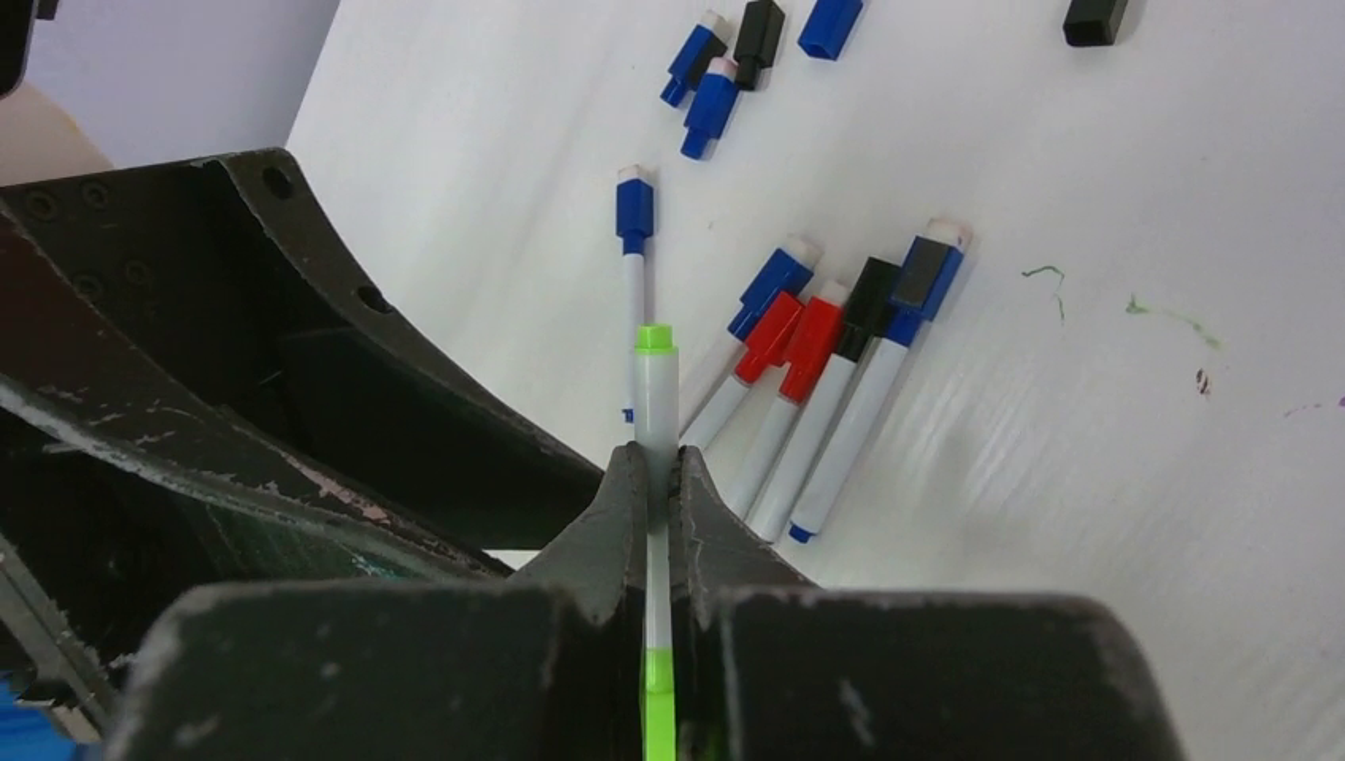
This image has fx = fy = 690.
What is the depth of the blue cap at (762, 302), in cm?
24.4
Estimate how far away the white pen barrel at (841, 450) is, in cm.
22.2
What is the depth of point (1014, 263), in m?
0.202
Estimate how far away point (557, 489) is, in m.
0.153
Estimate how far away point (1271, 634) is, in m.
0.154
